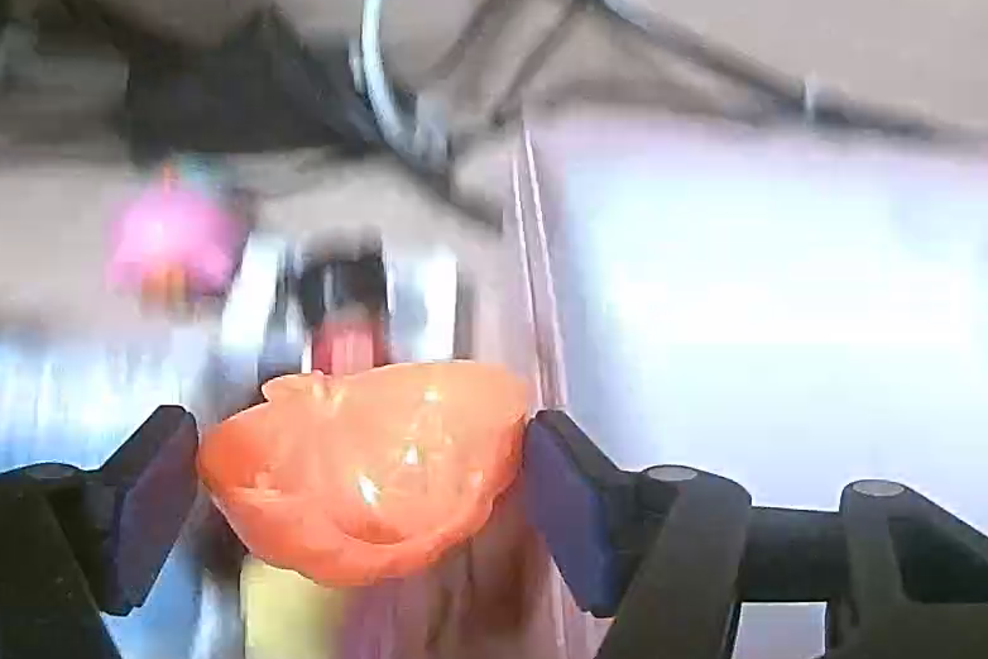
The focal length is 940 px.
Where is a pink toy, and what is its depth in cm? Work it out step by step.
Position in the image: (178, 238)
Opposite edges: (153, 303), (203, 181)
Apparent span = sqrt((203 - 153)^2 + (303 - 181)^2) = 132 px
Real span ≈ 4.8 cm
Distance = focal length * real span / apparent span = 940 * 4.8 / 132 = 34.2 cm
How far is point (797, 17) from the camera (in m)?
0.372
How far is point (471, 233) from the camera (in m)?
0.371
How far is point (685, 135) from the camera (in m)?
0.324
